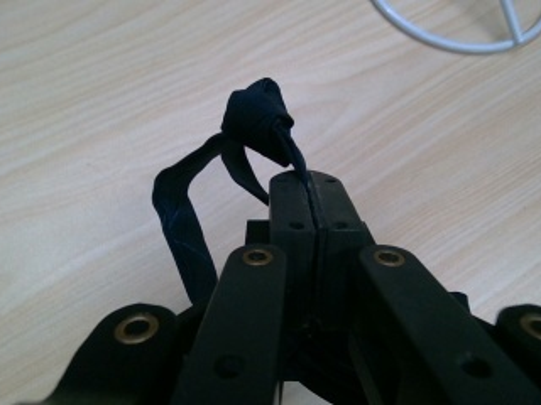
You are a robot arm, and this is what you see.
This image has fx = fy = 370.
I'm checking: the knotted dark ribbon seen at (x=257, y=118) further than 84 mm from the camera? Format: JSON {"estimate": true}
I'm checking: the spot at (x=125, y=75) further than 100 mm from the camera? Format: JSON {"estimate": true}
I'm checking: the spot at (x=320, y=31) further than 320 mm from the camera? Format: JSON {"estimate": false}
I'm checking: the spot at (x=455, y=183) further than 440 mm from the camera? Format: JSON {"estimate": false}
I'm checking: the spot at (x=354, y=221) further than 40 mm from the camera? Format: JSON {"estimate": true}
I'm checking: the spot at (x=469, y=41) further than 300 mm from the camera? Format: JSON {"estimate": false}
